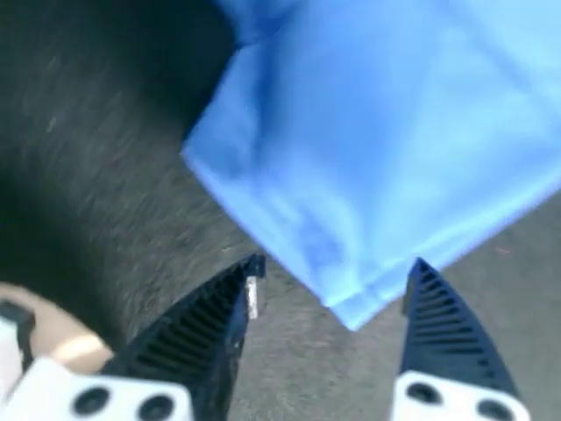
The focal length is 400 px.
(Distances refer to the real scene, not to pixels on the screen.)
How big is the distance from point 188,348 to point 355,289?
110 mm

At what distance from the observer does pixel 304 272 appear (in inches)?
7.06

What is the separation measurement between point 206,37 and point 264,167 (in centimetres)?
5.2

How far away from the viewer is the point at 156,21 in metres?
0.14

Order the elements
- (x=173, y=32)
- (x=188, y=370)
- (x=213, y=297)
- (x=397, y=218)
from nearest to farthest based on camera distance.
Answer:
1. (x=188, y=370)
2. (x=213, y=297)
3. (x=173, y=32)
4. (x=397, y=218)

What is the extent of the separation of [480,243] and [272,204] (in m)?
0.10

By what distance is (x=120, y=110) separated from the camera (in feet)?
0.49

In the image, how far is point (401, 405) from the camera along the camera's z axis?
0.241ft

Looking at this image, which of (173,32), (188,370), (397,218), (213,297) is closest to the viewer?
(188,370)

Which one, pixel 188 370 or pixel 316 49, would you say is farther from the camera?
pixel 316 49

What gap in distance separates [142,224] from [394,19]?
12.5 centimetres

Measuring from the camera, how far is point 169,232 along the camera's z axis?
16.7 cm

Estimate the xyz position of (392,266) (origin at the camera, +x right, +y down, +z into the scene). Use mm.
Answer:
(53, 28, 182)

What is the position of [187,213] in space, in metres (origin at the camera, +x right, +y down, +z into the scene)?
(-0.037, 0.004, 0.165)

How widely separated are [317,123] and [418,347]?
95 millimetres

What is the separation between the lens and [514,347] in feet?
0.68

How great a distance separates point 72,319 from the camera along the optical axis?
175 millimetres

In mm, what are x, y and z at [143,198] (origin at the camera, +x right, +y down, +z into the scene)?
(-53, -3, 161)

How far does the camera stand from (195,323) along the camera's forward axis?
0.10 metres

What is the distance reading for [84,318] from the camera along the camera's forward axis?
6.90 inches

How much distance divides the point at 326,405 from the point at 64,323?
0.441ft

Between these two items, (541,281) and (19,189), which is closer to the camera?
(19,189)

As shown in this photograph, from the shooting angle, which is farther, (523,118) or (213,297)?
(523,118)
